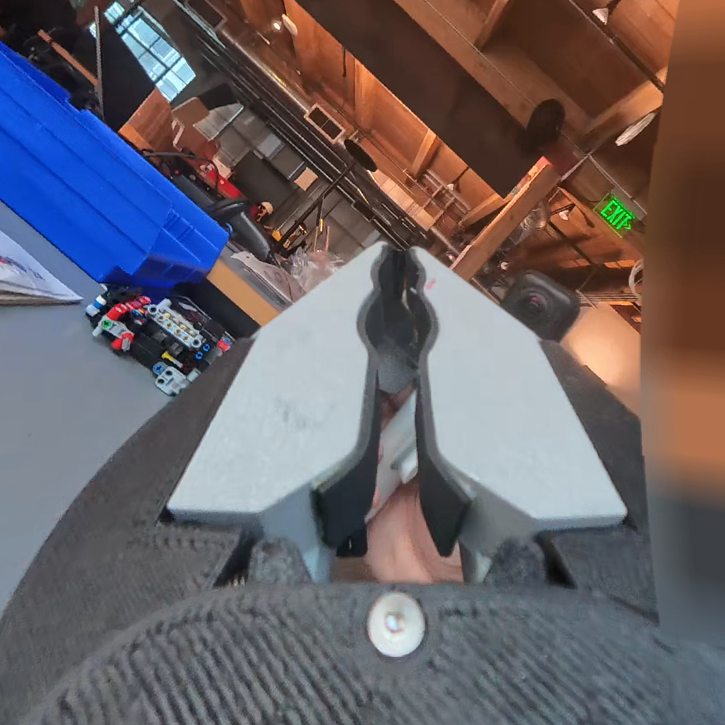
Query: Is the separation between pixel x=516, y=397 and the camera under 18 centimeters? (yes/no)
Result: yes
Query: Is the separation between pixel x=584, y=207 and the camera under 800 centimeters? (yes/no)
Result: yes
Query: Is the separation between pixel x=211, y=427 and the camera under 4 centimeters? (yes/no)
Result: no
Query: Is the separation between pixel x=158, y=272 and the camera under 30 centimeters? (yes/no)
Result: no
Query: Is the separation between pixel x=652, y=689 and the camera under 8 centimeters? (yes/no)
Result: yes
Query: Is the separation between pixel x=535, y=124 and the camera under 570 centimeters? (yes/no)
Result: yes
